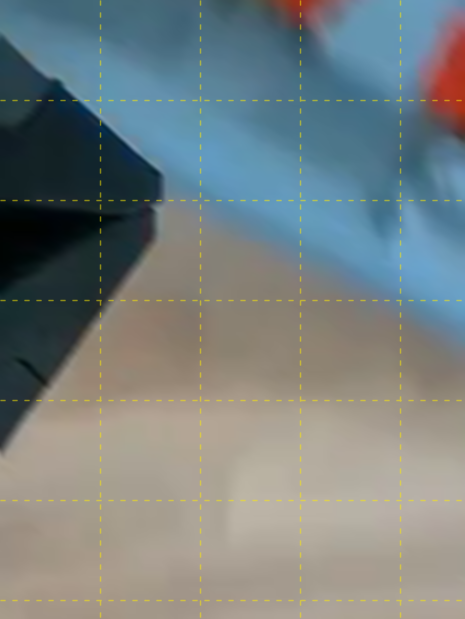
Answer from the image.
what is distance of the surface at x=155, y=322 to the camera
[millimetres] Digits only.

201

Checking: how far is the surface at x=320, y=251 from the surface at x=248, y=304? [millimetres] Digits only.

22

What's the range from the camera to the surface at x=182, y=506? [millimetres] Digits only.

235

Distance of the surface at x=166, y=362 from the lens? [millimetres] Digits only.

208

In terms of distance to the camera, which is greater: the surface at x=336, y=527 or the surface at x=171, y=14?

surface at x=336, y=527

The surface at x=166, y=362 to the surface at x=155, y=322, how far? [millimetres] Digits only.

12

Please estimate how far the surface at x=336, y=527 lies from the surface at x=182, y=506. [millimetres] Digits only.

48

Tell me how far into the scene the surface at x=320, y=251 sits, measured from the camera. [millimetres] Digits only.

195

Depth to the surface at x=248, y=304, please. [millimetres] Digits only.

205

